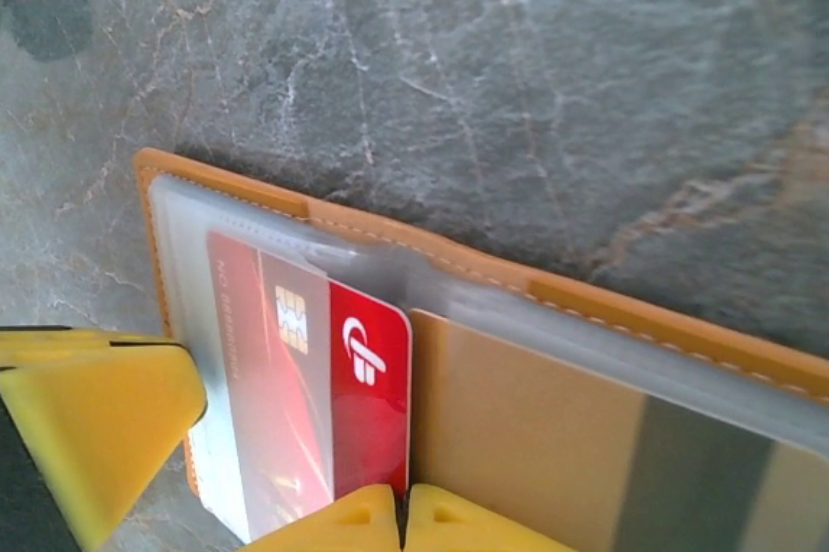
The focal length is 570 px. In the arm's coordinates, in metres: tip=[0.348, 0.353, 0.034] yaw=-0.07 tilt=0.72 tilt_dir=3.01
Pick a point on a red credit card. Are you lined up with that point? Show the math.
Red credit card: at (364, 392)
Spot straight below the gripper: (456, 473)
Gap right in the picture ~ -0.009 m
Gap up in the picture ~ 0.019 m
Picture right, in the arm's axes = (cos(yaw), sin(yaw)) = (cos(-0.07), sin(-0.07)) = (0.998, -0.070)
Picture up, in the arm's axes = (-sin(yaw), cos(yaw)) = (0.070, 0.998)
Move = gap right * picture right + gap up * picture up = -0.009 * (0.998, -0.070) + 0.019 * (0.070, 0.998) = (-0.008, 0.020) m
New position = tip + move = (0.348, 0.353) + (-0.008, 0.020) = (0.340, 0.373) m
Distance to move = sqrt((-0.008)**2 + 0.020**2) = 0.022 m
Lined up (within 0.02 m)? 0.022 >= 0.02, so no
